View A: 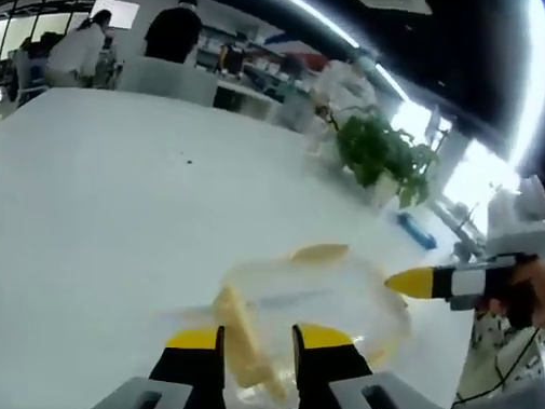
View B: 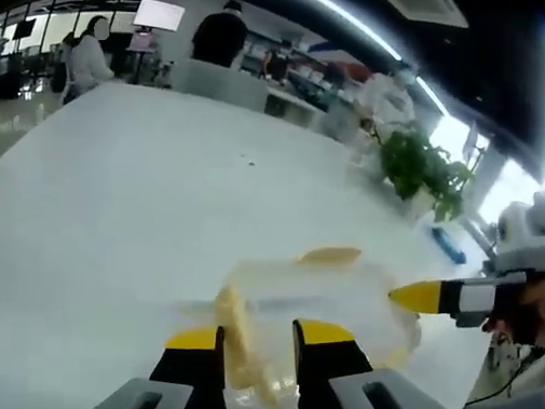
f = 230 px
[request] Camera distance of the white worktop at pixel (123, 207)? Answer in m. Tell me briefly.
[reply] 0.230m or so.
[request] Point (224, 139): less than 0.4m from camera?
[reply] No.
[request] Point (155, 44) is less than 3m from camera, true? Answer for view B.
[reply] Yes.
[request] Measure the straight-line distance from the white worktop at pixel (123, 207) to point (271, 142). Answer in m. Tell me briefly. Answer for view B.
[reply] ~0.494m
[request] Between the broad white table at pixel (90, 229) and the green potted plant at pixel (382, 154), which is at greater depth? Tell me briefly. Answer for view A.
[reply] The green potted plant is the farther one.
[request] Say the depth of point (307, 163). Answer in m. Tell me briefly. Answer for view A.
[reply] Somewhere near 0.755m.
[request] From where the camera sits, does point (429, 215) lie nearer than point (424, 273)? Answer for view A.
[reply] No.
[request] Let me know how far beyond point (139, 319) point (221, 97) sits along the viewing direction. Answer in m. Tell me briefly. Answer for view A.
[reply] Roughly 3.039m.
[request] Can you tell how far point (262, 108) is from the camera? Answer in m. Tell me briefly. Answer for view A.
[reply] That's 2.983m.
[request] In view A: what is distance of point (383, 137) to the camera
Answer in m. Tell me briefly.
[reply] Roughly 0.588m.
